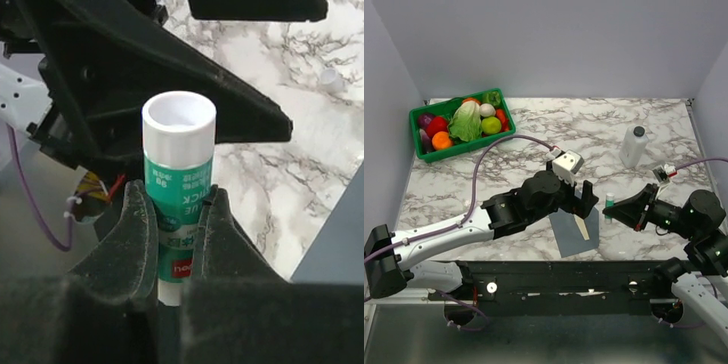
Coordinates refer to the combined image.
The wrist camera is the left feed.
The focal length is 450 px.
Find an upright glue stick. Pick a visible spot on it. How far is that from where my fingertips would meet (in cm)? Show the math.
Where the fingertips would meet: pixel (186, 196), depth ≈ 14.9 cm
Upright glue stick: pixel (177, 169), depth ≈ 11.5 cm
Forward = object depth − fingertip depth = 11.5 − 14.9 = -3.4 cm
Right of the fingertips ≈ -0.1 cm
Down from the fingertips ≈ -1.1 cm
Distance = √(forward² + right² + down²) = √((-3.4)² + (-0.1)² + (-1.1)²) = 3.6 cm
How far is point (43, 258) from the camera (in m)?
0.636
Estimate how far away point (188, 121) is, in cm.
11.5
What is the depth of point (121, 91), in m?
0.174
